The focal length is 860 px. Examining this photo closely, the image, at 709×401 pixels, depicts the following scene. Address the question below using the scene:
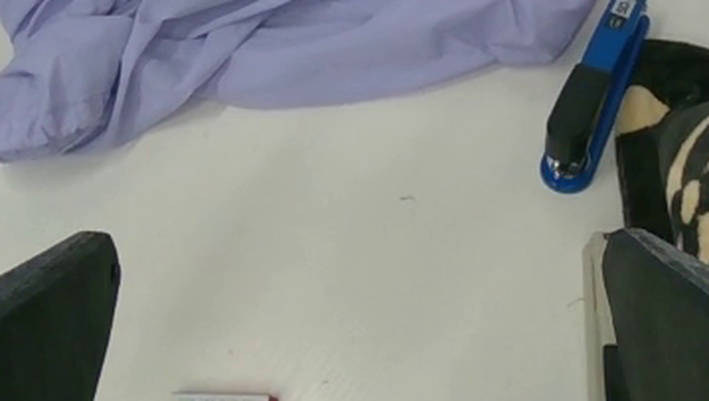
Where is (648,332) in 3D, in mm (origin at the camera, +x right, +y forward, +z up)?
(44, 128, -20)

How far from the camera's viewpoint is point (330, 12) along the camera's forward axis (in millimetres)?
650

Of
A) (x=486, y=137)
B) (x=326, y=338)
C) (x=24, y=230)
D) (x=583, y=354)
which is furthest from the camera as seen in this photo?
(x=24, y=230)

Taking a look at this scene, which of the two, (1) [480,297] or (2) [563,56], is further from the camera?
(2) [563,56]

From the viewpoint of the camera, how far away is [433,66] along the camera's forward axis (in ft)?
2.046

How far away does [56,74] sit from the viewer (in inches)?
23.76

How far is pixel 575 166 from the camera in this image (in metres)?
0.564

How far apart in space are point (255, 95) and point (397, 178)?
0.129 m

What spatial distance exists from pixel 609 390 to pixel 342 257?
19.9 cm

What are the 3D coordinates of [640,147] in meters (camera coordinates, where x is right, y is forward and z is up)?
(0.194, 0.572, 0.036)

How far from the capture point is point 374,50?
2.026ft

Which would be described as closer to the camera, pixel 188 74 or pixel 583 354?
pixel 583 354

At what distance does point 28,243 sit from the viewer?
646mm

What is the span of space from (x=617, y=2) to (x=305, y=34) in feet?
0.749

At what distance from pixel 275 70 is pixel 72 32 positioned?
149 mm

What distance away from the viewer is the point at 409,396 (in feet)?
1.803

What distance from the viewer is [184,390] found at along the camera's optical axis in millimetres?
579

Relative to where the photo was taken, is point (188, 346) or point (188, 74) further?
point (188, 74)

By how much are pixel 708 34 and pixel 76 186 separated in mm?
487

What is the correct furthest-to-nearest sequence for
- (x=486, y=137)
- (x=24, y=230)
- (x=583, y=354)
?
1. (x=24, y=230)
2. (x=486, y=137)
3. (x=583, y=354)

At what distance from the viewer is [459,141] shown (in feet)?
2.017

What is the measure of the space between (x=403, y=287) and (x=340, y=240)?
2.26 inches

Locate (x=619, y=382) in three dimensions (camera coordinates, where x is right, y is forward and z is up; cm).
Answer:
(14.7, 47.6, -10.0)
